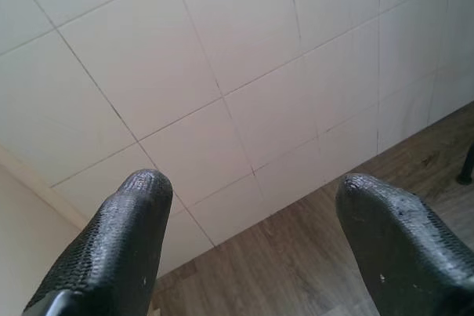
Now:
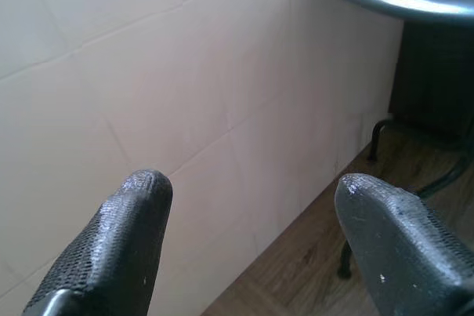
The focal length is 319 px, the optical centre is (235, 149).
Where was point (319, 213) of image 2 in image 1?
[448, 126]
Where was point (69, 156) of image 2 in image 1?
[266, 6]
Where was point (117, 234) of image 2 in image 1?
on the gripper
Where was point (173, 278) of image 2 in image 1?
[308, 140]
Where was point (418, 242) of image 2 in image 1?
on the gripper
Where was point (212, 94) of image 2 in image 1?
out of view
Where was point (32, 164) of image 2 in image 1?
[245, 7]
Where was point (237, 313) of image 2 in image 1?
hidden
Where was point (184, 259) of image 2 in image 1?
[319, 126]
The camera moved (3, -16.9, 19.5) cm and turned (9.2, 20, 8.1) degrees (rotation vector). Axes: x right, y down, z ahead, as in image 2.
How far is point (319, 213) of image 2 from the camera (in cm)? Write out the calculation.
Same point in image 1: (448, 126)
Lens distortion: small
Without the rotation = (448, 126) rotated by (-9.2, -20, -8.1) degrees = (312, 159)
Disparity in y = 159 - 213 = -54 px
Pixels from centre = 159 - 149 = 10 px
Depth = (focal length * move down - pixels from centre * move ahead) / disparity = (319 * (-16.9) - 10 * 19.5) / (-54) = (-5391.1 - 195) / (-54) = -5586.1 / (-54) = 103.4 cm
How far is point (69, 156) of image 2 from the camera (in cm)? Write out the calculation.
Same point in image 1: (266, 6)
Lens distortion: small
Without the rotation = (266, 6) rotated by (-9.2, -20, -8.1) degrees = (138, 65)
Disparity in y = 65 - 156 = -91 px
Pixels from centre = 65 - 149 = -84 px
Depth = (focal length * move down - pixels from centre * move ahead) / disparity = (319 * (-16.9) - (-84) * 19.5) / (-91) = (-5391.1 - (-1638)) / (-91) = -3753.1 / (-91) = 41.2 cm
